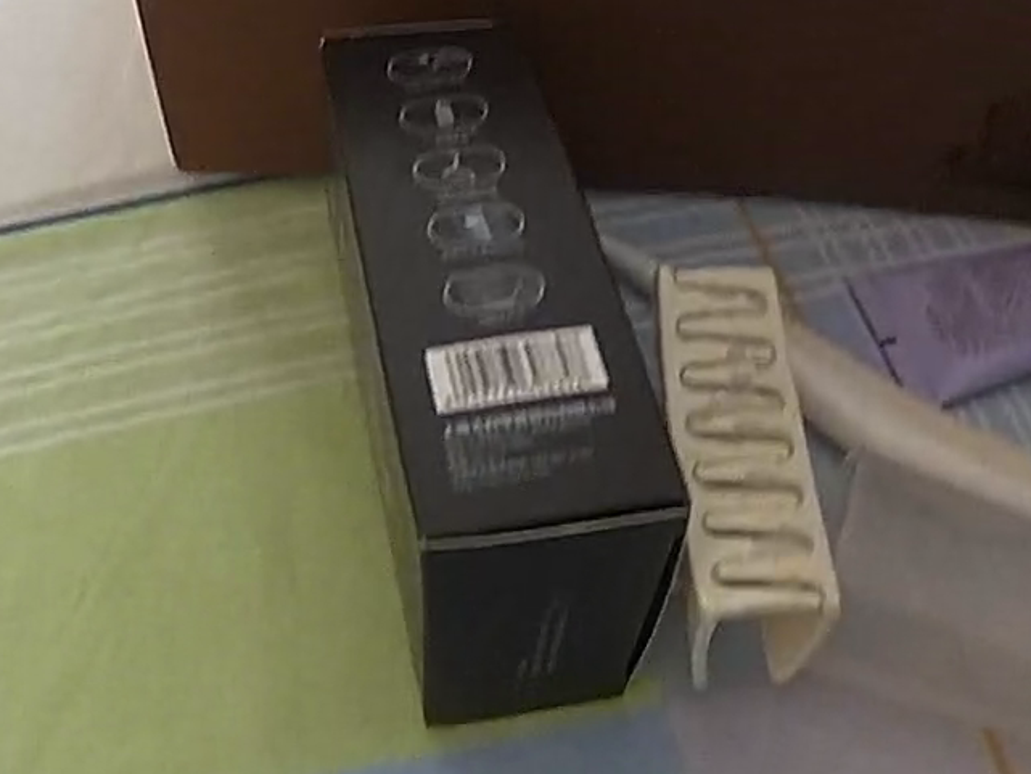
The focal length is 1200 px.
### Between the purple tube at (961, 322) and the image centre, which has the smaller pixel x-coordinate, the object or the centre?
The centre

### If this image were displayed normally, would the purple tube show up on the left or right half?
Right

